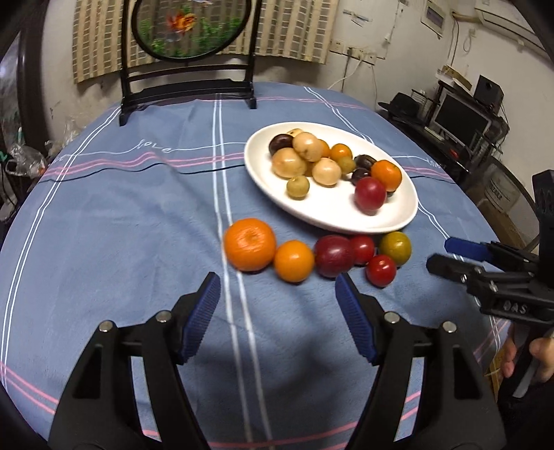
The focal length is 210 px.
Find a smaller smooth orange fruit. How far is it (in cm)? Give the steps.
Location: (294, 260)
Edge pixels: (288, 282), (299, 241)
Apparent size = sqrt((299 - 288)^2 + (282 - 241)^2) = 42 px
Actual size ≈ 3.6 cm
Distance from the camera = focal length * actual size / apparent size = 210 * 3.6 / 42 = 18.0 cm
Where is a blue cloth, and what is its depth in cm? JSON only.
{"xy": [121, 214], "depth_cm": 20.2}
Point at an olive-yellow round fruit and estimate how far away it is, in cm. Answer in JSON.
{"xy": [395, 248], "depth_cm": 19.0}
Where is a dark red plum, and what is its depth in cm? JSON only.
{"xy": [333, 256], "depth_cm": 17.4}
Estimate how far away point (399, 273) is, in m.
0.202
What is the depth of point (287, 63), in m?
0.968
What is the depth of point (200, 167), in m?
0.282
